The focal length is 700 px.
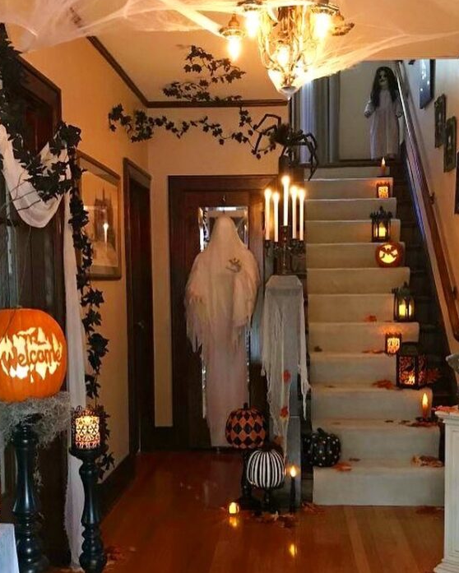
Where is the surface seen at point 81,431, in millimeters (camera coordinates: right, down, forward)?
(-531, 521, 2503)

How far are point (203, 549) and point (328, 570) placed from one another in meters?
0.69

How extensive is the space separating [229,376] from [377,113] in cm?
353

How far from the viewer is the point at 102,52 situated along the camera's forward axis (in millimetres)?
4204

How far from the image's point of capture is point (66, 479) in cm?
349

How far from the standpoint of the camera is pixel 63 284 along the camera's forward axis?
3498 mm

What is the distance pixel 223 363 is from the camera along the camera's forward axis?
5624 millimetres

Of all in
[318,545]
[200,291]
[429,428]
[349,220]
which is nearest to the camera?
[318,545]

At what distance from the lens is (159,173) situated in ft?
18.9

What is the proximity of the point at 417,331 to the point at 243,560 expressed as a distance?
2522 mm

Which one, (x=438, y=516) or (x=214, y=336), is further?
(x=214, y=336)

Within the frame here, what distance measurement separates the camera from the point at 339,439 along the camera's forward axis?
14.8ft

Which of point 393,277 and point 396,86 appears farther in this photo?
point 396,86

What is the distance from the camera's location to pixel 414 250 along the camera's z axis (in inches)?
247

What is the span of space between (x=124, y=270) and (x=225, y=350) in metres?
1.18

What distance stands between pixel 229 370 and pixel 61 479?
232 cm

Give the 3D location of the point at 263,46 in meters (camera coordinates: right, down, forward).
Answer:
(0.12, -0.85, 2.55)

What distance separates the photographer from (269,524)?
3.96 meters

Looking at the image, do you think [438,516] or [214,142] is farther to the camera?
[214,142]

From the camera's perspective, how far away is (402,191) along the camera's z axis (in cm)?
704

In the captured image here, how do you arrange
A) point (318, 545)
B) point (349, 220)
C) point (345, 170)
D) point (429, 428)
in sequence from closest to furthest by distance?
point (318, 545) < point (429, 428) < point (349, 220) < point (345, 170)

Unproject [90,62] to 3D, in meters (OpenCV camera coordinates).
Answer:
(-0.78, -1.26, 4.06)

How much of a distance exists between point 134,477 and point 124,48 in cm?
287
